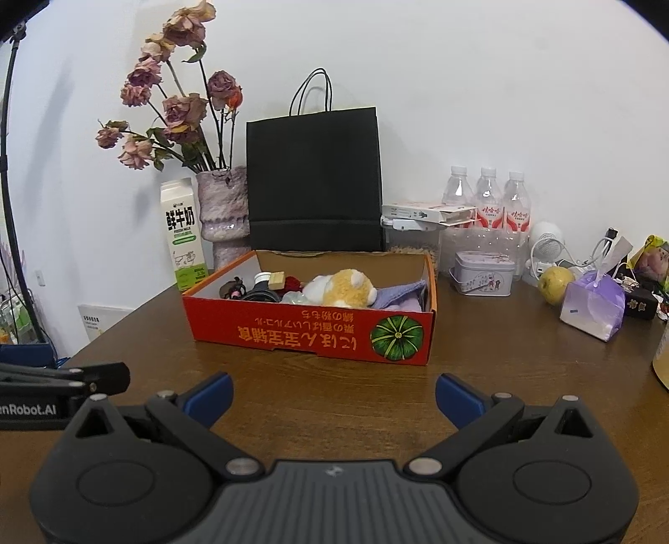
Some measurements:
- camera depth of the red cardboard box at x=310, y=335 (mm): 358
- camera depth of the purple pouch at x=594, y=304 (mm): 346
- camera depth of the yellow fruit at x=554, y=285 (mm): 430
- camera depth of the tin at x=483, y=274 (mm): 495
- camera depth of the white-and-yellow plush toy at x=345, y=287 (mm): 383
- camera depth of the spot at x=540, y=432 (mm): 61
